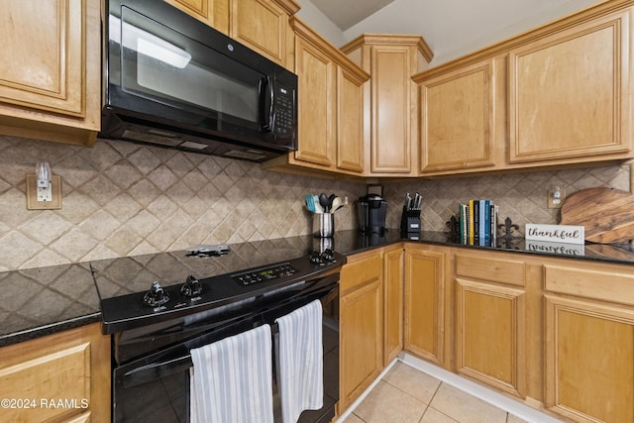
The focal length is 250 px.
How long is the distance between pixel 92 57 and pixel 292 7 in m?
1.05

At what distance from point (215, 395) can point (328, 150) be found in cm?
140

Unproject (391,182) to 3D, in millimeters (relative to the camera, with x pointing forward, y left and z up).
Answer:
(2510, -754, 290)

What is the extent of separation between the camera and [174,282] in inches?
31.8

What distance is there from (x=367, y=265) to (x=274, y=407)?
0.82m

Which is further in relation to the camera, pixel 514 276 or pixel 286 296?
pixel 514 276

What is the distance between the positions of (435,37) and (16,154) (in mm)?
2873

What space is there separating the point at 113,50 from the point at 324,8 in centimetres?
218

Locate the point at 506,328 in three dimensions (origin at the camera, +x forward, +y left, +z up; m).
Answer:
(1.42, -1.08, -0.67)

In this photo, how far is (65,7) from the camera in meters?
0.76

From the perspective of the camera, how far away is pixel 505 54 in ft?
5.35

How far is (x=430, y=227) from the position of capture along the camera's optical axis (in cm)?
231

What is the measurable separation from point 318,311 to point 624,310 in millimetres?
1367

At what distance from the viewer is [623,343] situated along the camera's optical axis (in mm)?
1118

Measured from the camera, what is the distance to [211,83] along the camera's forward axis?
103cm

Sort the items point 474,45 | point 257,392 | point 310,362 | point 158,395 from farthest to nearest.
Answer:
point 474,45, point 310,362, point 257,392, point 158,395

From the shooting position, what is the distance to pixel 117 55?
796mm

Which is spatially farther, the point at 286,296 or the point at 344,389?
the point at 344,389

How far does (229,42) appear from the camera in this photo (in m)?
1.08

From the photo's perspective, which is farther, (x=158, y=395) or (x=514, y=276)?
(x=514, y=276)

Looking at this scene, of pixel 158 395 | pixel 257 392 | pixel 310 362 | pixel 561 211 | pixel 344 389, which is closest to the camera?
pixel 158 395

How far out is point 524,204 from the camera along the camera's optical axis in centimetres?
184

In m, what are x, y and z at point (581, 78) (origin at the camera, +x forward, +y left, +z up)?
(1.39, -1.48, 0.74)
